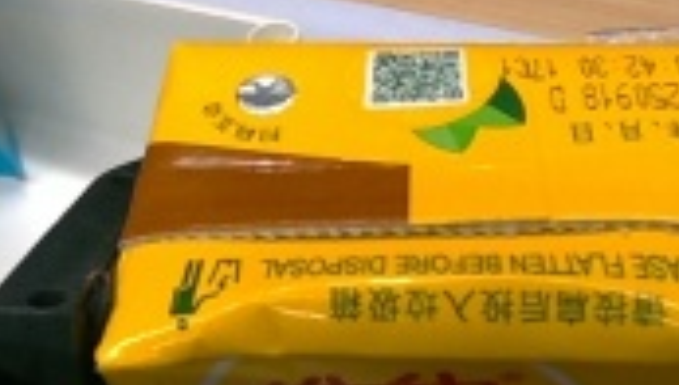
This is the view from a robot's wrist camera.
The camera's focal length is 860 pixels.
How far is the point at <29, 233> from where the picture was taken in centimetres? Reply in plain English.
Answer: The point at <29, 233> sits 36.0 centimetres from the camera.
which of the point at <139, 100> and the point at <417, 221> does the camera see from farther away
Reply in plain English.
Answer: For the point at <139, 100> versus the point at <417, 221>, the deeper object is the point at <139, 100>.
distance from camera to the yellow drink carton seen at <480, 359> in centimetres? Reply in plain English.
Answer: The yellow drink carton seen at <480, 359> appears at a camera distance of 6.3 centimetres.
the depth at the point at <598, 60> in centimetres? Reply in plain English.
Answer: The camera sees the point at <598, 60> at a depth of 8.5 centimetres.
